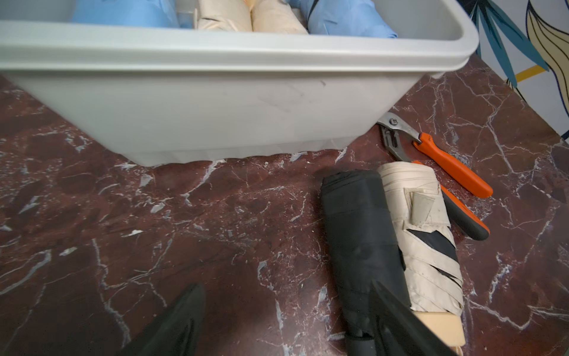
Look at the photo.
Considering only the image's vertical axis, the way the off-white storage box at (182, 95) lies from the fabric at (433, 277) is up.
In the image, the sideways direction toward the fabric at (433, 277) for the gripper is right.
toward the off-white storage box at (182, 95), the camera-relative depth direction for the fabric at (433, 277): closer
